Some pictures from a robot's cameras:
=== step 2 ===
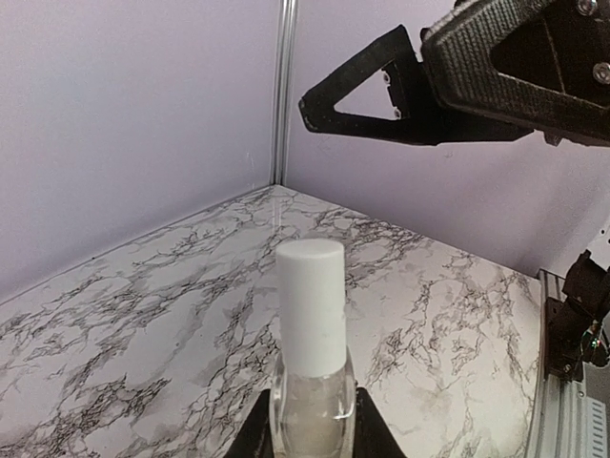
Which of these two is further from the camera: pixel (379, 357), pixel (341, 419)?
pixel (379, 357)
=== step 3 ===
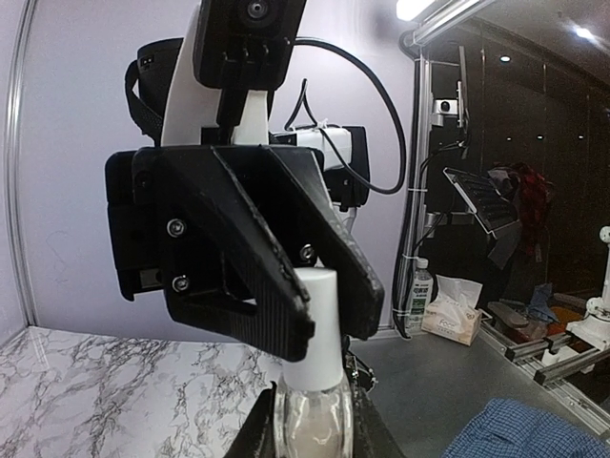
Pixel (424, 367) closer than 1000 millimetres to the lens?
yes
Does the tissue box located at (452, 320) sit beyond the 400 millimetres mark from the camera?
yes
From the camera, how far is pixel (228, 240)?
88 millimetres
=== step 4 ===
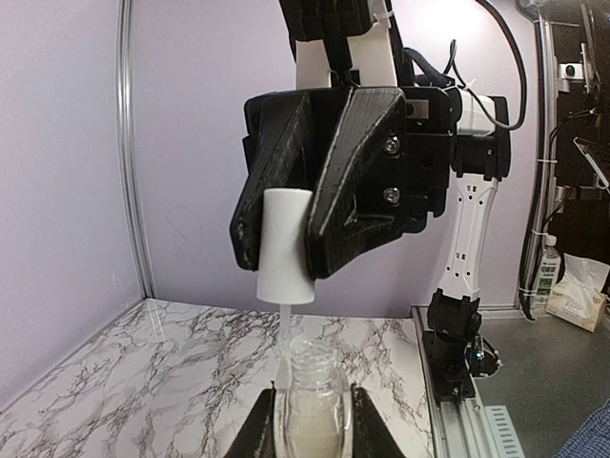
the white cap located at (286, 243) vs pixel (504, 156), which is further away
pixel (504, 156)
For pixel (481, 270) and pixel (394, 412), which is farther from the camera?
pixel (481, 270)
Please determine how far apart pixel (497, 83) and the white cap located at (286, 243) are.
704 millimetres
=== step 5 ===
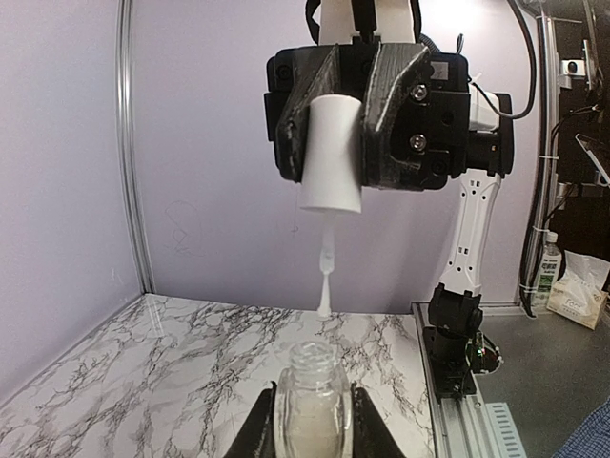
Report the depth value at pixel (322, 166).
79 millimetres
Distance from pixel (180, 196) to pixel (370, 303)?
541 millimetres
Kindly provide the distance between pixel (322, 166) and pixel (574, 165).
757 millimetres
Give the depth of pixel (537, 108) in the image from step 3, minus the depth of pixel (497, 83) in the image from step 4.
736 millimetres
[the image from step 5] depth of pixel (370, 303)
758 millimetres
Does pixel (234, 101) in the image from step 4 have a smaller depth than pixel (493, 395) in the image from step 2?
no
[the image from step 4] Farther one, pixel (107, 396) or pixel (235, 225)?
pixel (107, 396)
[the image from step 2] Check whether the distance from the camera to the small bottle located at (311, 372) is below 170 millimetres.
yes
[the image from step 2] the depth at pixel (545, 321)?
431 millimetres
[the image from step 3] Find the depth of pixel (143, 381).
510 millimetres
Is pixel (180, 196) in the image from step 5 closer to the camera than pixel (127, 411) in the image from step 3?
no
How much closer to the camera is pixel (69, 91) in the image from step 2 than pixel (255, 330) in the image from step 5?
255 millimetres
